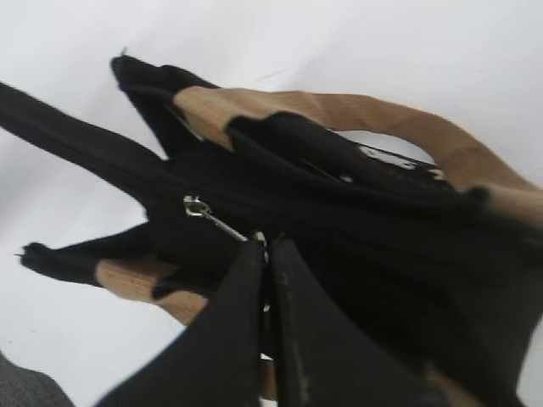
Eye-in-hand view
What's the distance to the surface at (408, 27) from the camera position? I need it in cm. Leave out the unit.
34.3
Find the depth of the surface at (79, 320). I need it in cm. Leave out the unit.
38.7
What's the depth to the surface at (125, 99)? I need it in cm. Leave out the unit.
41.0
